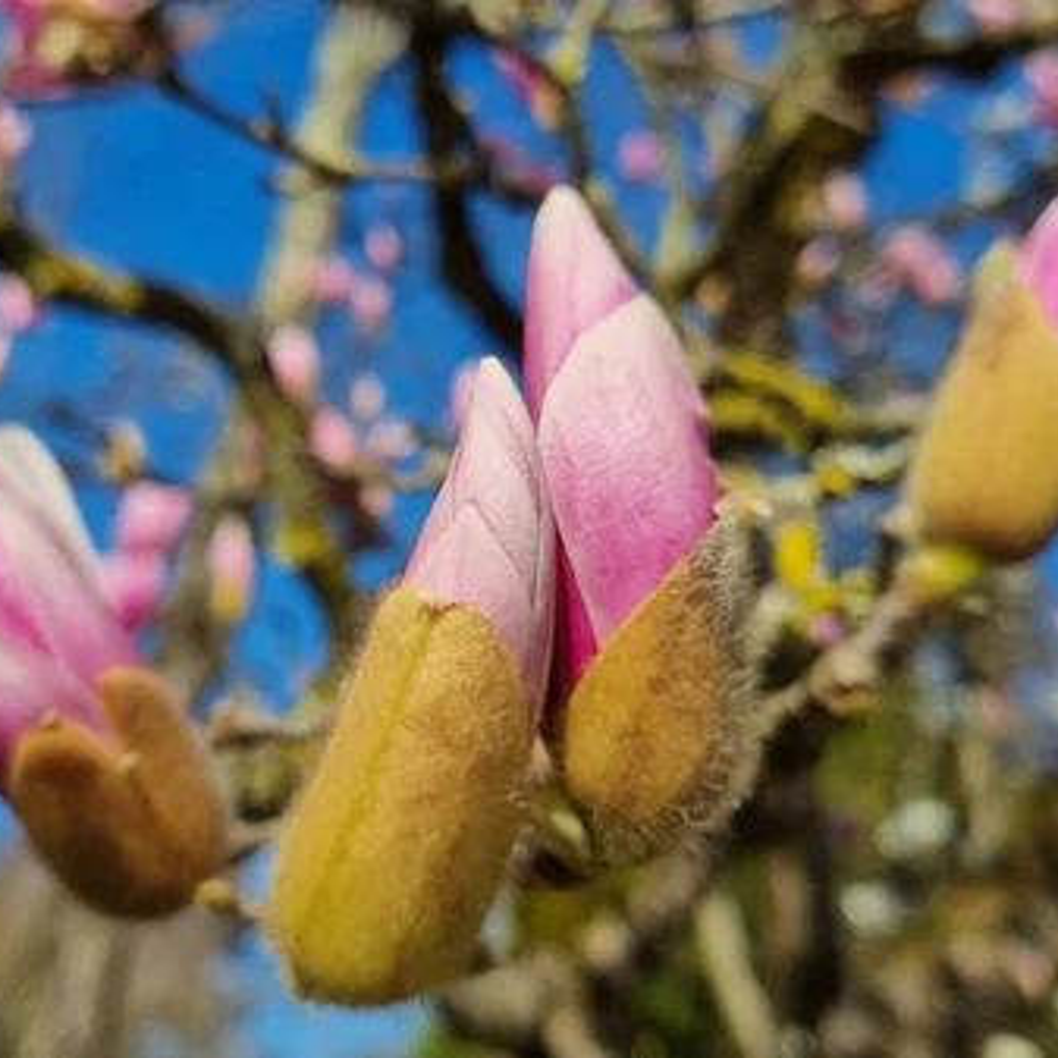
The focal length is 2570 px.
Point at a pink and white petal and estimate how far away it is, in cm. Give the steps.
Pixel: (626, 463)
Opposite edges: (607, 635), (632, 302)
Apparent size = sqrt((632 - 607)^2 + (635 - 302)^2) = 334 px
Actual size ≈ 2.5 cm
Depth = focal length * actual size / apparent size = 2570 * 2.5 / 334 = 19.2 cm
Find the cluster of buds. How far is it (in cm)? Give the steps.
Pixel: (529, 642)
Opposite edges: (378, 999), (667, 321)
Apparent size = sqrt((667 - 378)^2 + (999 - 321)^2) = 737 px
Actual size ≈ 5.6 cm
Depth = focal length * actual size / apparent size = 2570 * 5.6 / 737 = 19.5 cm
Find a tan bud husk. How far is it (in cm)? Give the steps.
Pixel: (406, 811)
Opposite edges: (346, 1003), (466, 607)
Apparent size = sqrt((466 - 346)^2 + (1003 - 607)^2) = 414 px
Actual size ≈ 3.1 cm
Depth = focal length * actual size / apparent size = 2570 * 3.1 / 414 = 19.2 cm
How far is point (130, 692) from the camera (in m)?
0.222
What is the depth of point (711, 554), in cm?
19.6
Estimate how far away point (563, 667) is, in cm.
20.1
